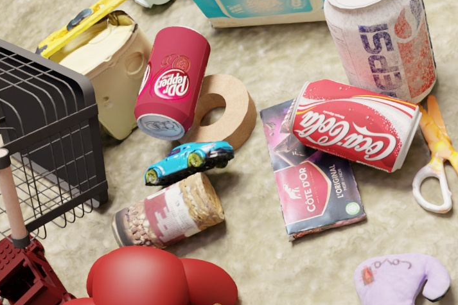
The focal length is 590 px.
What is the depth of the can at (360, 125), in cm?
54.0
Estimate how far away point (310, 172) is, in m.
0.576
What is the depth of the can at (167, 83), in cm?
63.7
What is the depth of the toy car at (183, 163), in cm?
61.9
